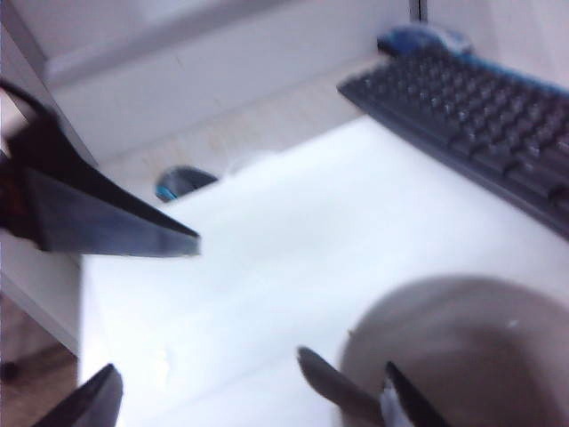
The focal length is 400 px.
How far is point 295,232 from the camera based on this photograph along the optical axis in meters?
0.360

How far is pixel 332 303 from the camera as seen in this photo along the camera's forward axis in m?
0.294

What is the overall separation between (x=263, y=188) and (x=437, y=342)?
0.761 feet

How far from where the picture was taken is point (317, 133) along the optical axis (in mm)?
538

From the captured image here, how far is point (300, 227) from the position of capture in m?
0.363

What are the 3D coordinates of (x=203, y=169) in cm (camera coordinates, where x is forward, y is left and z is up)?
(53.7, 11.5, 5.7)

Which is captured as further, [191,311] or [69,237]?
[191,311]

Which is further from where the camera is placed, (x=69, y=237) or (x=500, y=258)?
(x=500, y=258)

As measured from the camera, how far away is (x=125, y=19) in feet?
1.774

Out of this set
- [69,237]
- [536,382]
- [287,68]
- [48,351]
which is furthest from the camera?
[48,351]

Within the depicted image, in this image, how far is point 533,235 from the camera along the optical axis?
296 mm

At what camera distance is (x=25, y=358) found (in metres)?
1.129

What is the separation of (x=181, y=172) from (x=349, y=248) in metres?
0.260

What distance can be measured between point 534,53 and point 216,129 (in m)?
0.436

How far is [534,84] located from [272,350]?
0.357 m

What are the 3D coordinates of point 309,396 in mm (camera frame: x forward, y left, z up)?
(248, -12, -112)

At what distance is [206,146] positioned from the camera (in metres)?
0.581
